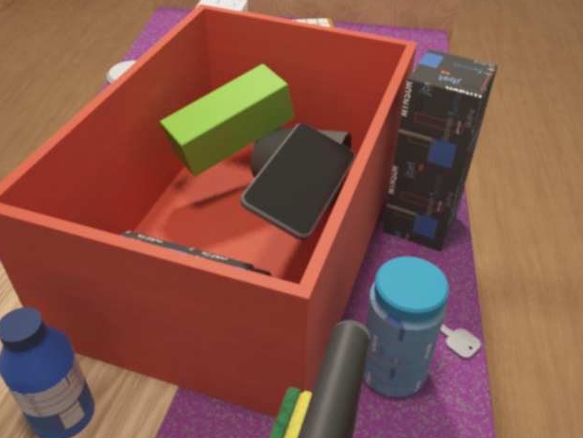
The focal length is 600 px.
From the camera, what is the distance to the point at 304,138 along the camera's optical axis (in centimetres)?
62.3

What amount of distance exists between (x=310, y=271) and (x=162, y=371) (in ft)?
0.649

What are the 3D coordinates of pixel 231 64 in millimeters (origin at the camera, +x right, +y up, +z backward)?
(-75, 190, -741)

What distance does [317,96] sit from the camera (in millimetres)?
728

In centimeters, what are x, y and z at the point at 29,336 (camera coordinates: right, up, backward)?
(-18.2, -8.1, -42.1)

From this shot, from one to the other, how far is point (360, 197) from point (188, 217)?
25.1cm

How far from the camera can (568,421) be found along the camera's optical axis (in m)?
1.241

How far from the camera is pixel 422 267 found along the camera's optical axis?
1.549 ft

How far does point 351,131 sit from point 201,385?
0.373 metres

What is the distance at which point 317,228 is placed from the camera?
2.216 ft

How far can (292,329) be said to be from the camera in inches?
16.42

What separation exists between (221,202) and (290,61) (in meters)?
0.187

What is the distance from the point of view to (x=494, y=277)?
1.533m

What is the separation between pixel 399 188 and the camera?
0.626m

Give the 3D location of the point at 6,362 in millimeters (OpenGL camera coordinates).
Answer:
(-204, -103, -435)

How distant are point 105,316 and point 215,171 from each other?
295 mm

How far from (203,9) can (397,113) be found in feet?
0.861

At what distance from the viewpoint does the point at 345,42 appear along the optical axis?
26.32 inches
